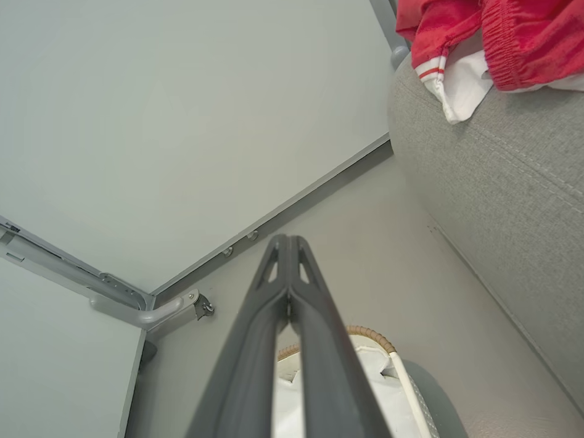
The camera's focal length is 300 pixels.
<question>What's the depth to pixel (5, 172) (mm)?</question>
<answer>Close to 697mm.</answer>
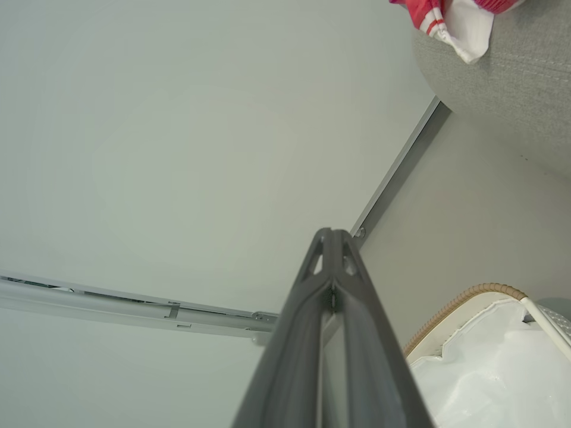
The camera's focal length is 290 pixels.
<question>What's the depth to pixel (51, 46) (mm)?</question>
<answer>Close to 573mm.</answer>
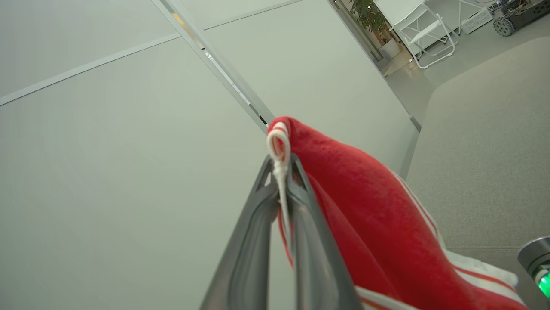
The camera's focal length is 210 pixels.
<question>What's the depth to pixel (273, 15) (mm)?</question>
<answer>Close to 860mm.</answer>
